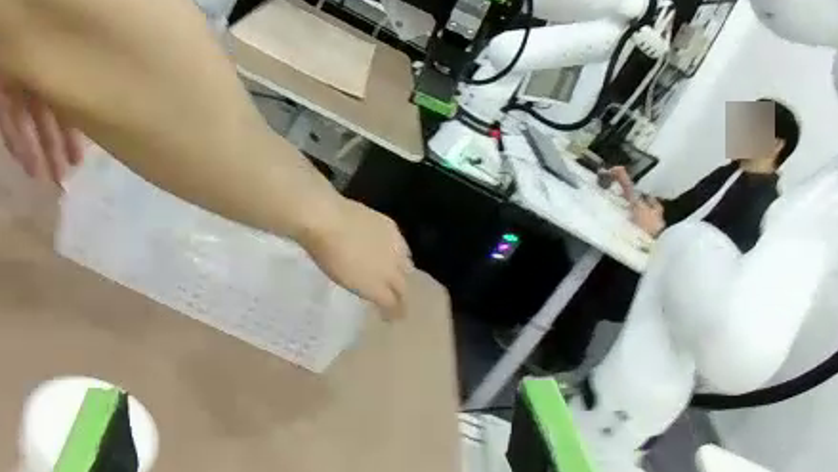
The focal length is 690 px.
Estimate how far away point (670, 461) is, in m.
0.956
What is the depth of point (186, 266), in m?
0.581
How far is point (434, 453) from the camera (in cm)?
59.3
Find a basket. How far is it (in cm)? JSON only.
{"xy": [245, 281], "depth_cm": 58.3}
